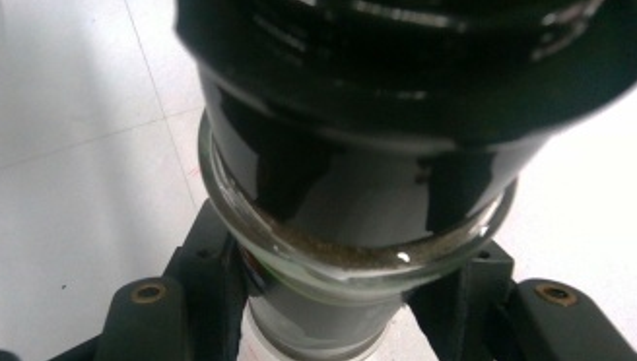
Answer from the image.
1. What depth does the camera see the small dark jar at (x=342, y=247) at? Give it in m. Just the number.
0.062
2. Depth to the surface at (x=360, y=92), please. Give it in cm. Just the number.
4.4
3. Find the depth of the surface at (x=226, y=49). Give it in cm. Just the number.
4.6
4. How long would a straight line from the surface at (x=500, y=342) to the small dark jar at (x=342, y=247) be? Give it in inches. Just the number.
1.4
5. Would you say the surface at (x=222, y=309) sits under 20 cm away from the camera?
Yes.
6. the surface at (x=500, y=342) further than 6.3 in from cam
No.
